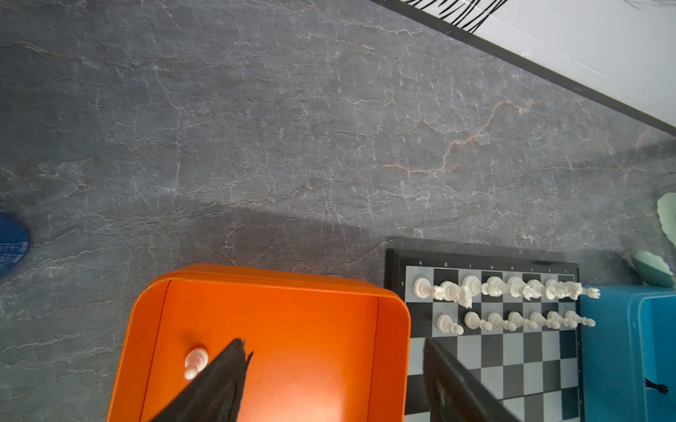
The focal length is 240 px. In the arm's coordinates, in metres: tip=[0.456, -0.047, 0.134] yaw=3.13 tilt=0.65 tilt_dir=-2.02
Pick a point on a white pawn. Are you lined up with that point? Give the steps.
White pawn: pixel (195, 359)
Spot straight below the gripper: (291, 292)
Gap right in the picture ≈ -0.072 m
Gap up in the picture ≈ -0.040 m
Picture right, in the arm's axes = (cos(yaw), sin(yaw)) = (cos(3.13), sin(3.13)) = (-1.000, 0.012)
Picture up, in the arm's axes = (-sin(yaw), cos(yaw)) = (-0.012, -1.000)
Move = gap right * picture right + gap up * picture up = -0.072 * (-1.000, 0.012) + (-0.040) * (-0.012, -1.000) = (0.072, 0.039) m
New position = tip + move = (0.456, -0.047) + (0.072, 0.039) = (0.528, -0.008) m
Distance to move = sqrt(0.072^2 + 0.039^2) = 0.082 m
Lined up (within 0.02 m)? 0.082 >= 0.02, so no
